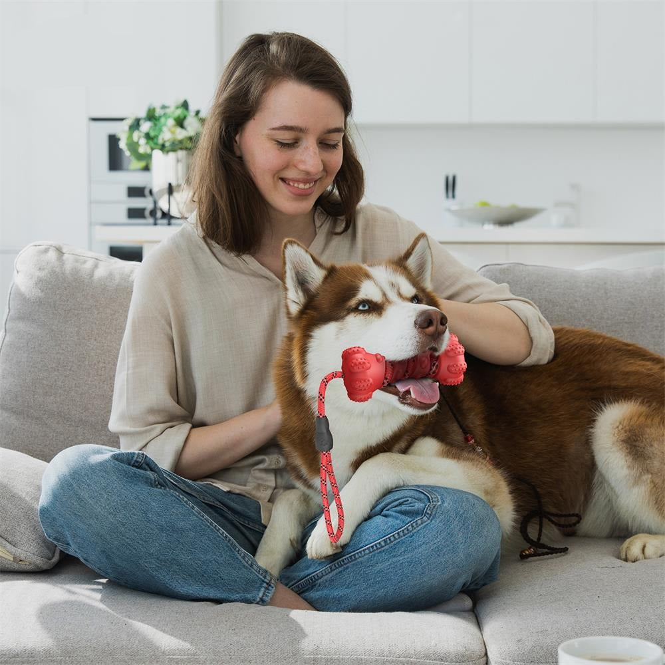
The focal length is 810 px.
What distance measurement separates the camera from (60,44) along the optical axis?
552cm

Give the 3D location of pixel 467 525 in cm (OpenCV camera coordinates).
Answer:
(23, 33, 137)

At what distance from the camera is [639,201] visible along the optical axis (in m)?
5.87

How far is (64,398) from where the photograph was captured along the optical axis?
1.92 meters

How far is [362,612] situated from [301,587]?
12 centimetres

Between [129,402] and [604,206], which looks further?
[604,206]

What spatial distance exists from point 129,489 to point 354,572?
16.1 inches

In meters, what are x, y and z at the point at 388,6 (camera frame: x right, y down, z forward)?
(0.38, -2.21, 5.47)

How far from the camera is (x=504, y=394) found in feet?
5.67

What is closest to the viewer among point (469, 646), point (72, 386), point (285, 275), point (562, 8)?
point (469, 646)

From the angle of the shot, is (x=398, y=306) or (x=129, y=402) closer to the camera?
(x=398, y=306)

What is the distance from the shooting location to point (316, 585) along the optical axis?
4.68 feet

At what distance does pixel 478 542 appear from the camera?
1.37 m

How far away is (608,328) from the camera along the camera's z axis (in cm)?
203

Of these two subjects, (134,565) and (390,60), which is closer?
(134,565)

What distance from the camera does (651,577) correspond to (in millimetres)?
1425

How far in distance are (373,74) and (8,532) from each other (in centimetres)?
467

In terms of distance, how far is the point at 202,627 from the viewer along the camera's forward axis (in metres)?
1.26

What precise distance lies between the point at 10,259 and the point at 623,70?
4.39m

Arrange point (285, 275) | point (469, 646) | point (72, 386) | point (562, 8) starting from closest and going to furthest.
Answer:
point (469, 646), point (285, 275), point (72, 386), point (562, 8)

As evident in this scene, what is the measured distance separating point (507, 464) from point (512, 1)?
15.1 feet

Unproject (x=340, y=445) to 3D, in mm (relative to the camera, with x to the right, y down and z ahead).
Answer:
(15, 215, 1542)

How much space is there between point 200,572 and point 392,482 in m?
0.37
